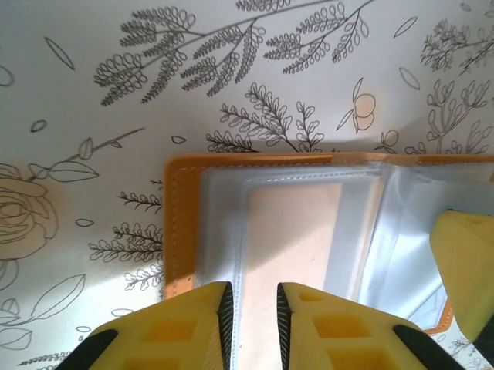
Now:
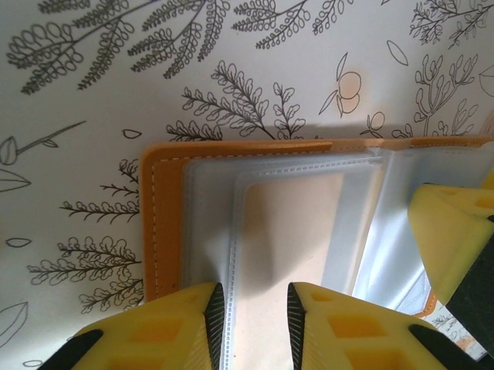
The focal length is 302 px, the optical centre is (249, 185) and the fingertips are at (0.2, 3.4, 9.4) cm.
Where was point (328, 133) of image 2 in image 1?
[344, 147]
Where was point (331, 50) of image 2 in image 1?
[348, 75]
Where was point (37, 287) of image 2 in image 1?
[94, 262]
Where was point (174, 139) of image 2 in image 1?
[211, 146]
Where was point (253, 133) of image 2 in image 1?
[278, 144]
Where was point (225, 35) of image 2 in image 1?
[257, 62]
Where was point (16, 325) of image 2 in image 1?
[75, 293]
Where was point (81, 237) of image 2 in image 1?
[131, 223]
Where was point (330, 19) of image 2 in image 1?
[348, 50]
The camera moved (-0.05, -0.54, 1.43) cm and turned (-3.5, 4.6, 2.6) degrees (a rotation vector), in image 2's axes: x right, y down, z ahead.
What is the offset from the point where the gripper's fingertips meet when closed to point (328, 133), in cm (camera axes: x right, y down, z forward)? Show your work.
In image 1: (344, 147)
Lens distortion: small
Corrected for the turn = (344, 147) rotated by (3.5, -4.6, -2.6) degrees = (317, 125)
Shift in x = 317 - 328 = -11 px
Pixels from centre = 317 - 249 = 68 px
Depth = (focal length * move right - pixels from centre * move ahead) / shift = (302 * (-0.05) - 68 * 1.43) / (-11) = (-15.1 - 97.24) / (-11) = -112.34 / (-11) = 10.2 cm
Right of the camera = (x - centre x) * depth / focal length = (328 - 249) * 10.2 / 302 = 2.7 cm
Down from the camera = (y - centre y) * depth / focal length = (133 - 185) * 10.2 / 302 = -1.8 cm
Offset = (right, down, depth) - fingertips = (2.7, -1.8, 10.2) - (0.2, 3.4, 9.4) = (2.5, -5.2, 0.8) cm
If I closed now, would that point be between the fingertips? no
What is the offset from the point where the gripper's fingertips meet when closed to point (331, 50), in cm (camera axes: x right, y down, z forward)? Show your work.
In image 1: (348, 75)
Lens distortion: small
Corrected for the turn = (348, 75) rotated by (3.5, -4.6, -2.6) degrees = (318, 52)
Shift in x = 318 - 331 = -13 px
Pixels from centre = 318 - 249 = 69 px
Depth = (focal length * move right - pixels from centre * move ahead) / shift = (302 * (-0.05) - 69 * 1.43) / (-13) = (-15.1 - 98.67) / (-13) = -113.77 / (-13) = 8.8 cm
Right of the camera = (x - centre x) * depth / focal length = (331 - 249) * 8.8 / 302 = 2.4 cm
Down from the camera = (y - centre y) * depth / focal length = (50 - 185) * 8.8 / 302 = -3.9 cm
Offset = (right, down, depth) - fingertips = (2.4, -3.9, 8.8) - (0.2, 3.4, 9.4) = (2.2, -7.3, -0.6) cm
If I closed now, would that point be between the fingertips? no
